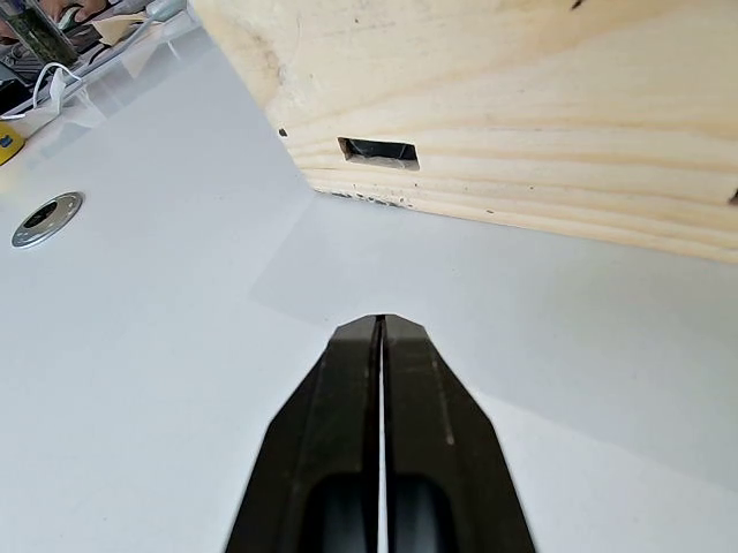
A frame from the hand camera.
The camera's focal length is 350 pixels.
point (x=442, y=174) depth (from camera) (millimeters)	150
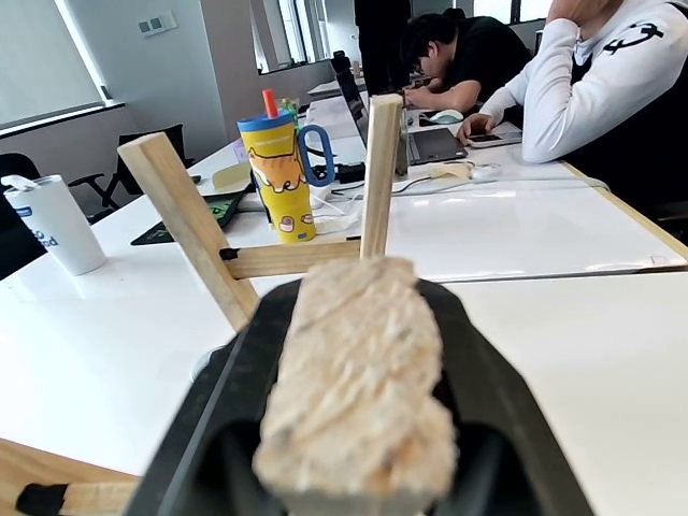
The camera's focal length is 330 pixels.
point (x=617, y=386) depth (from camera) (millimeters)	267
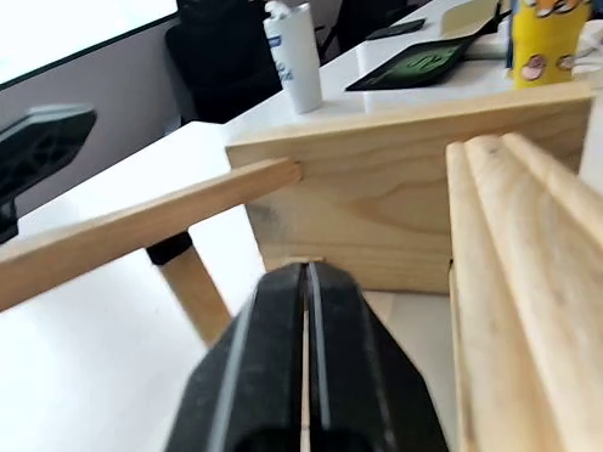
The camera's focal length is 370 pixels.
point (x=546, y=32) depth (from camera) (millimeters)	470
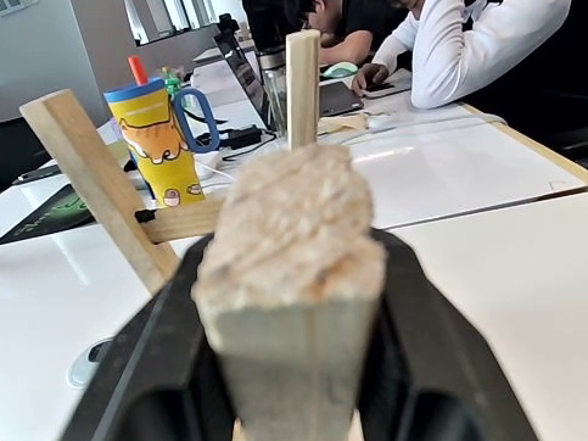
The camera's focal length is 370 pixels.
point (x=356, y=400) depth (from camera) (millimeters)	70
